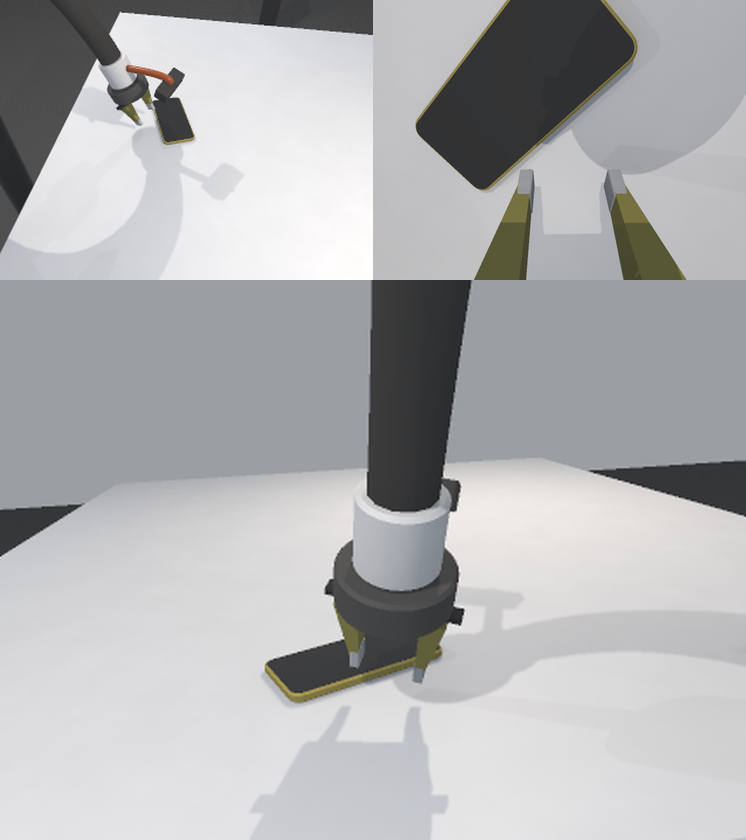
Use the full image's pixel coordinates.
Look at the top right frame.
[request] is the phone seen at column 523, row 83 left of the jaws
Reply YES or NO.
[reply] YES.
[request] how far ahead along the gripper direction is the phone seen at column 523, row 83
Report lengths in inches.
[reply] 1.5 inches.
